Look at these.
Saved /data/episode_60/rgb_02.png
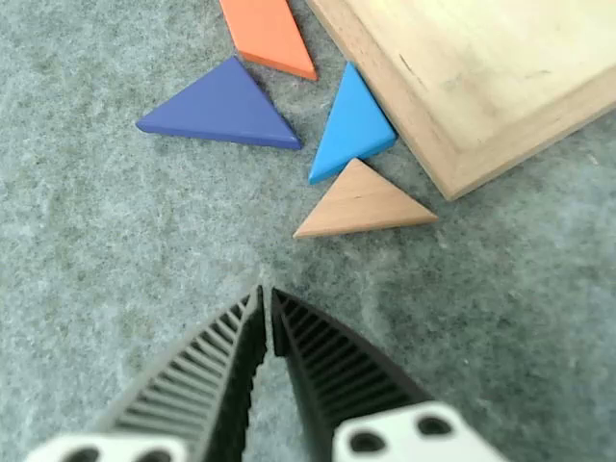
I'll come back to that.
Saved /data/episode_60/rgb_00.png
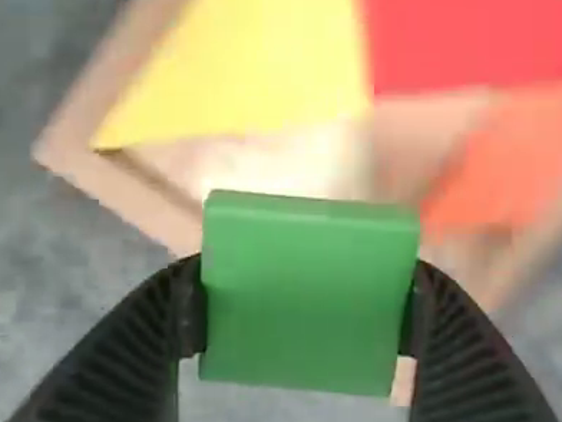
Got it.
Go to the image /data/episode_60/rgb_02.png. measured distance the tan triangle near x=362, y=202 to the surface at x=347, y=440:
86 millimeters
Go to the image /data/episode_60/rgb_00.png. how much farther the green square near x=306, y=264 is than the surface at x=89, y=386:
21 millimeters
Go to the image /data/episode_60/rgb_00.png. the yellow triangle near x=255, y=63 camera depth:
159 millimeters
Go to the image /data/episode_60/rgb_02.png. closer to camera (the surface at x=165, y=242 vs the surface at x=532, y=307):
The surface at x=532, y=307
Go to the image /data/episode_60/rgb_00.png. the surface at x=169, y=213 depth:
167 millimeters
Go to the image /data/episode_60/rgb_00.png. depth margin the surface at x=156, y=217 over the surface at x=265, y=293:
50 millimeters
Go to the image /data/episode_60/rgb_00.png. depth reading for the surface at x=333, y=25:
157 millimeters
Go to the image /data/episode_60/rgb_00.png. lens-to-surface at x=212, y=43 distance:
156 millimeters
